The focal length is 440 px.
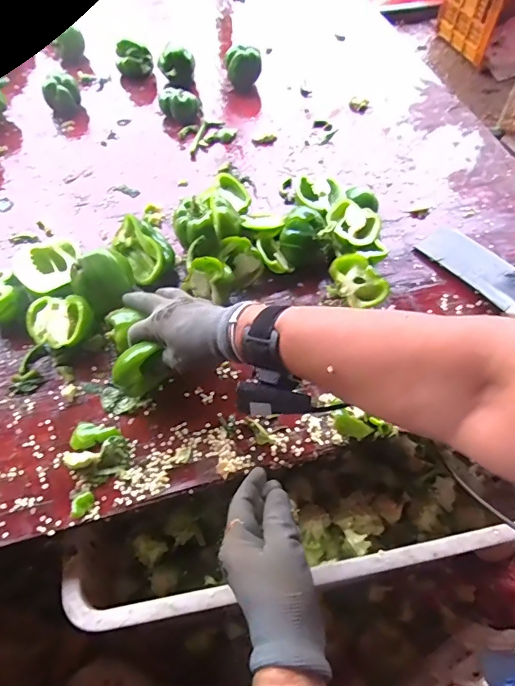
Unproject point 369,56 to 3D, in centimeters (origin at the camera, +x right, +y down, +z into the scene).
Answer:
(22.0, -56.2, 86.1)

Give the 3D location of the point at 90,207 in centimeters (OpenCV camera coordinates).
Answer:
(-23.8, -19.3, 62.5)

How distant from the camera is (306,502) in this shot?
19.54 inches

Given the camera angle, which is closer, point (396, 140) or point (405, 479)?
point (405, 479)

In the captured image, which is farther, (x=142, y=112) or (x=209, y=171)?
(x=142, y=112)

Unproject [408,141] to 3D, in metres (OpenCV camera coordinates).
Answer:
(0.248, -0.332, 0.722)

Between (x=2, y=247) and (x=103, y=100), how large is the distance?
1.187ft

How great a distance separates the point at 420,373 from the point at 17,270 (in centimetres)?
47.2

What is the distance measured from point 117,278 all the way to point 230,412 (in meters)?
0.20

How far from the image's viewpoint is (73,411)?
1.539 ft

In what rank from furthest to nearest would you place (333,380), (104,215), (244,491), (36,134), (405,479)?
(36,134) → (104,215) → (405,479) → (244,491) → (333,380)

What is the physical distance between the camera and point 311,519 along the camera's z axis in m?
0.48

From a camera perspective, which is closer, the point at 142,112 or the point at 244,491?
the point at 244,491

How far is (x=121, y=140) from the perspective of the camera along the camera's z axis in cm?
71.1

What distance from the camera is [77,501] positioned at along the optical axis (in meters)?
0.41

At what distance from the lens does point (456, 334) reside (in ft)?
0.85

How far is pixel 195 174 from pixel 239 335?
0.39 m

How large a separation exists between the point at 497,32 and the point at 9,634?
2.10 meters

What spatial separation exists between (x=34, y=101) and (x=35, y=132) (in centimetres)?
9.4

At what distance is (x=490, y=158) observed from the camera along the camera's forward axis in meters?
0.70

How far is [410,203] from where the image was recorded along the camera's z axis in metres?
0.64

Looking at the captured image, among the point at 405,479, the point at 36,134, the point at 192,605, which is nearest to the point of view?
the point at 192,605

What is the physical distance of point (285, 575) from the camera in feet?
1.06
